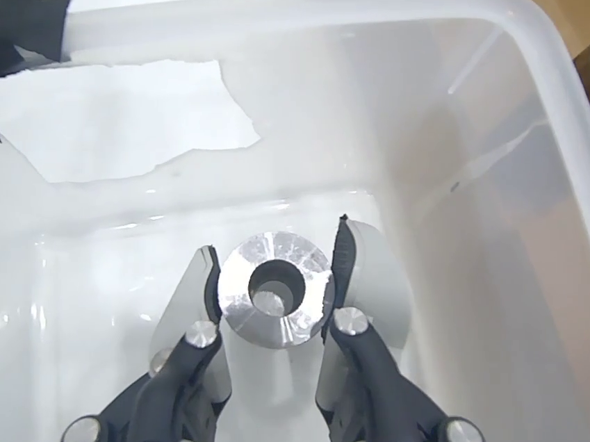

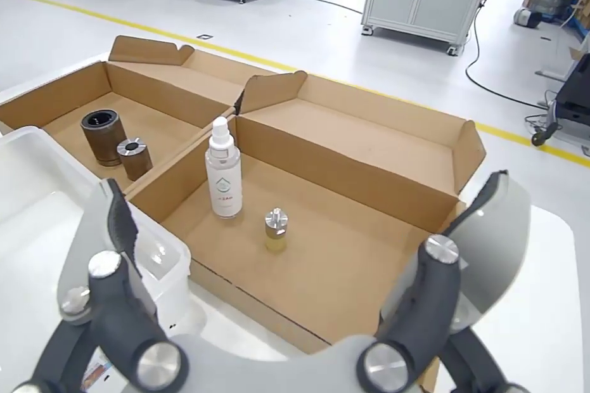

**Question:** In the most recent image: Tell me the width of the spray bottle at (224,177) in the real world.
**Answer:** Just about 39 millimeters.

